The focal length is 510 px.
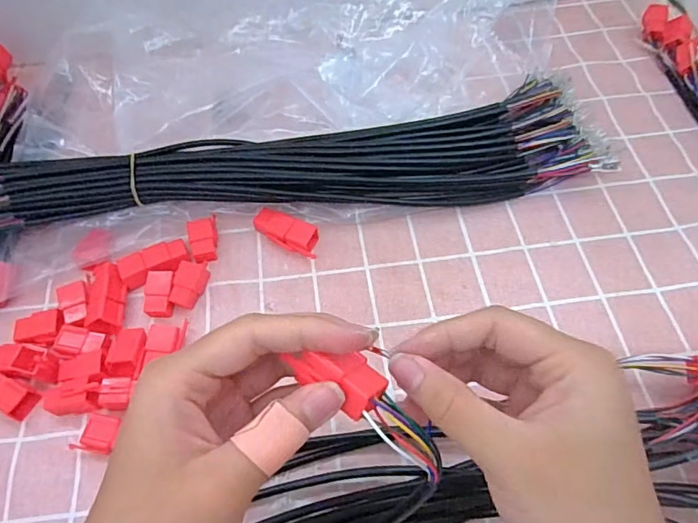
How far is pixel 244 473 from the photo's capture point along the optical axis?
16.8 centimetres

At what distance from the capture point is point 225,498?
0.540 ft

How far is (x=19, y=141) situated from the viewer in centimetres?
40.9

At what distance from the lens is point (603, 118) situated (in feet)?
1.48

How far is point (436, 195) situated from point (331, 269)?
101mm

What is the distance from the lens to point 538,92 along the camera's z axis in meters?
0.42

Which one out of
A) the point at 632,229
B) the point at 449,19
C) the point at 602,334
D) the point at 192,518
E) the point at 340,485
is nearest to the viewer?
the point at 192,518

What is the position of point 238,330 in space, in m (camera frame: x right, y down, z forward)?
(-0.040, 0.025, 0.182)

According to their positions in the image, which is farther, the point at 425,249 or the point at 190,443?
the point at 425,249

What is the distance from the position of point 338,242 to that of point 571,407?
236 millimetres

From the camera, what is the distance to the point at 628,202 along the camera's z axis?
40.3 cm

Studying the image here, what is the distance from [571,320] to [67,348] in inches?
13.37

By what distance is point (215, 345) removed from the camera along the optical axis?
0.585ft

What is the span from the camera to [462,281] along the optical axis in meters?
0.37

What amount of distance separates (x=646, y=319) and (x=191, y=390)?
1.022 feet

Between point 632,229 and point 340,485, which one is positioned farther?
point 632,229

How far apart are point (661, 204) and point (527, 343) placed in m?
0.28

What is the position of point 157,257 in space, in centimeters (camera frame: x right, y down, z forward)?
(-14.0, -0.3, 36.3)

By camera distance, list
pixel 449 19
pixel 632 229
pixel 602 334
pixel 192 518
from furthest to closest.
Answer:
pixel 449 19, pixel 632 229, pixel 602 334, pixel 192 518

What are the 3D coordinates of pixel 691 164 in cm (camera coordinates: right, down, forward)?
(27.7, -7.9, 42.0)

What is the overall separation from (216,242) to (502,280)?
0.702ft

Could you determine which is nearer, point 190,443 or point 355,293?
point 190,443

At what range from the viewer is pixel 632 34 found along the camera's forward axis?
49.7cm
